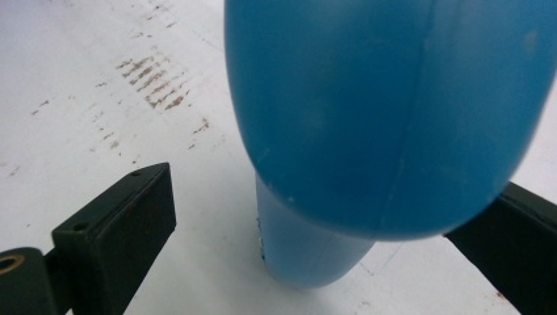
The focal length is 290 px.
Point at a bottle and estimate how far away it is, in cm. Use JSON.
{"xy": [386, 112], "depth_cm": 3.3}
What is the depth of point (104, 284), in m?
0.061
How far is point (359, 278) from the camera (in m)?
0.169
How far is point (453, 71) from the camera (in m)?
0.031
